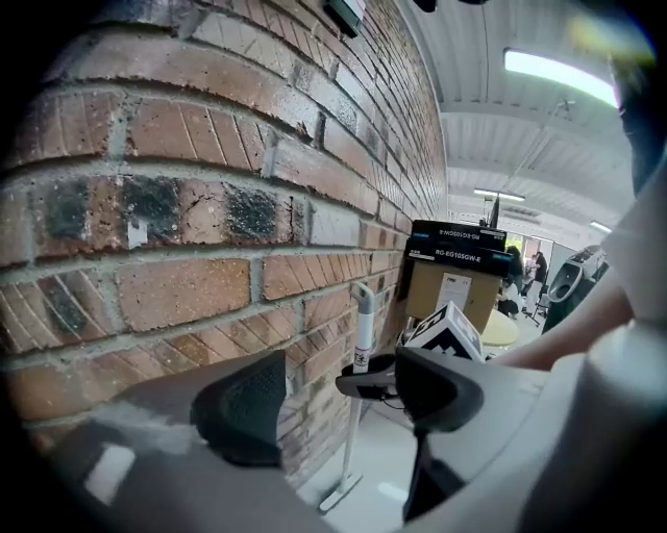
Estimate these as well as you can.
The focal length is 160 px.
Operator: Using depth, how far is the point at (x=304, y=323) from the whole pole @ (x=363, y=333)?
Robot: 8.1 cm
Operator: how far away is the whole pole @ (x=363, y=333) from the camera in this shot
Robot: 19.3 cm
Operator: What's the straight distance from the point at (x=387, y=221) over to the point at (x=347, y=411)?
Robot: 68.7 cm
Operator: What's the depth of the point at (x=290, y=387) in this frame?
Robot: 21.0 cm
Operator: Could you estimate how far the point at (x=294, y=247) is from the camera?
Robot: 16.9 cm
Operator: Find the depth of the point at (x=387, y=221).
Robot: 36.5 cm
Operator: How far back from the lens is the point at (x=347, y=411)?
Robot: 49.1 cm
